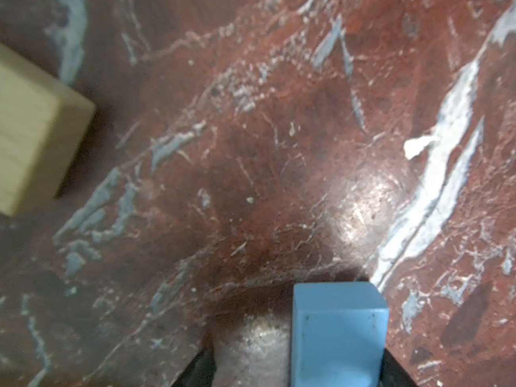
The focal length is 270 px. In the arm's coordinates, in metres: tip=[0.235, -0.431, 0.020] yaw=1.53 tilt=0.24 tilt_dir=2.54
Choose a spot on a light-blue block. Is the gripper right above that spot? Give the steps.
Light-blue block: pixel (339, 311)
Spot straight below the gripper: (292, 360)
Gap right in the picture ≈ 0.013 m
Gap up in the picture ≈ 0.025 m
Picture right, in the arm's axes = (cos(yaw), sin(yaw)) = (cos(1.53), sin(1.53)) = (0.041, 0.999)
Picture up, in the arm's axes = (-sin(yaw), cos(yaw)) = (-0.999, 0.041)
Move = gap right × picture right + gap up × picture up = 0.013 × (0.041, 0.999) + 0.025 × (-0.999, 0.041) = (-0.024, 0.014) m
New position = tip + move = (0.235, -0.431) + (-0.024, 0.014) = (0.211, -0.417) m
Distance to move = √((-0.024)² + 0.014²) = 0.028 m
Lined up (within 0.02 m)? 0.028 ≥ 0.02, so no
